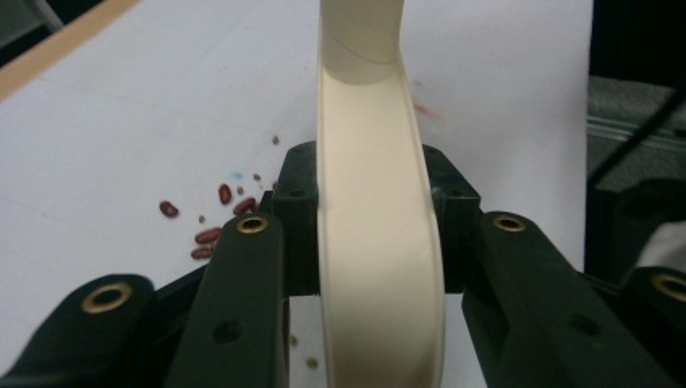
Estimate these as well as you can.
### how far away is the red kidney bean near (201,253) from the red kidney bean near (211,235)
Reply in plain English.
That's roughly 0.5 inches.

